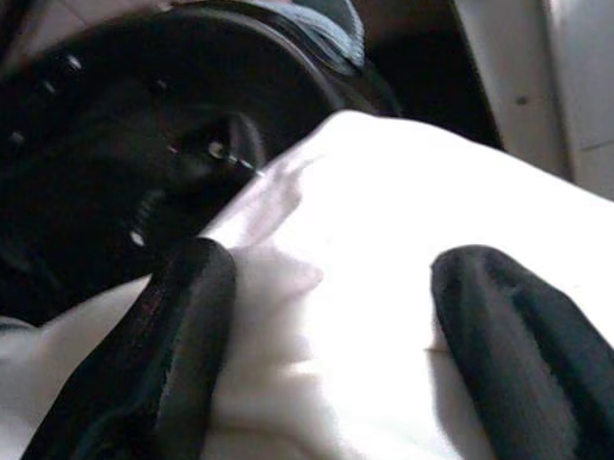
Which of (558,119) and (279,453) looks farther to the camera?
(558,119)

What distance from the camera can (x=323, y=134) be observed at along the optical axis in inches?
5.73

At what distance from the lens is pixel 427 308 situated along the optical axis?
97 millimetres

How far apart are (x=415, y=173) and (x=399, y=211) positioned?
1.5cm

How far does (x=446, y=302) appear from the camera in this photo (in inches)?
3.66

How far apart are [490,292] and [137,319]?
0.056 m

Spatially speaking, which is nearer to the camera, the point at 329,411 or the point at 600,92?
the point at 329,411

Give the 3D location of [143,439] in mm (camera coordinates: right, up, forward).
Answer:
(-21, -26, 61)

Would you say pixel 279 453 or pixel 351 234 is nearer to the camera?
pixel 279 453

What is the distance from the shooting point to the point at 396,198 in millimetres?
119

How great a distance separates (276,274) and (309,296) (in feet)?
0.034

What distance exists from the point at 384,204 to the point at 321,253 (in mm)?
24

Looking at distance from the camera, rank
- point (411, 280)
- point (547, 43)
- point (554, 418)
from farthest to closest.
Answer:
point (547, 43) > point (411, 280) > point (554, 418)

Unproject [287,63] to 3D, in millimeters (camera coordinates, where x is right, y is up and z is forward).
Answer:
(-7, 61, 176)

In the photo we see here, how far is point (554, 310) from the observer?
71mm

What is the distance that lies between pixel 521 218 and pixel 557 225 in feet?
0.033

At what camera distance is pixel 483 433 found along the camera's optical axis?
0.078m

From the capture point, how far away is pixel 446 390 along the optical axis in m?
0.083

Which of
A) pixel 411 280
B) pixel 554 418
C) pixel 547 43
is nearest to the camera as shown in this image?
pixel 554 418

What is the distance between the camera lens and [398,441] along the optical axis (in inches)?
2.91

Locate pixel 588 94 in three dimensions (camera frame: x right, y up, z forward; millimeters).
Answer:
(174, 84, 301)

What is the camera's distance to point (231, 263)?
0.102 m

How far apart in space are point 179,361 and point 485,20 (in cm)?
25.8
